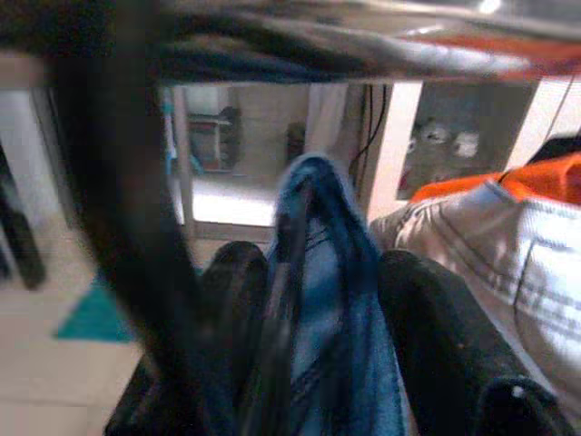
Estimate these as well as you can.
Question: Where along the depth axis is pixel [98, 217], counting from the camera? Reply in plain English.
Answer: In this image, the depth of pixel [98, 217] is roughly 0.054 m.

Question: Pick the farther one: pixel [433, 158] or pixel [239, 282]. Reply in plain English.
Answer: When pixel [433, 158] and pixel [239, 282] are compared by camera distance, the farther is pixel [433, 158].

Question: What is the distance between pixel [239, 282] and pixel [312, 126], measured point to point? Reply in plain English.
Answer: The 3D distance between pixel [239, 282] and pixel [312, 126] comes to 0.974 m.

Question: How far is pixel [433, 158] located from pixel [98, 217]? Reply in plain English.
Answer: The vector from pixel [433, 158] to pixel [98, 217] has a length of 0.935 m.

